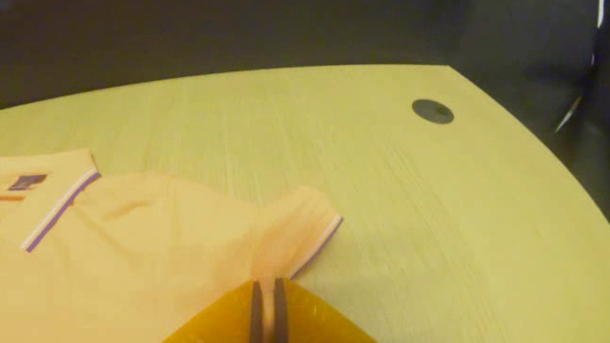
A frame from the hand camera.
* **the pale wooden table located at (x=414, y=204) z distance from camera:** 9 inches.
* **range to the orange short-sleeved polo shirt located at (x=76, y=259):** 6 inches.
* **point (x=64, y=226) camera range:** 7 inches.
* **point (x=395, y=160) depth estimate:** 10 inches.
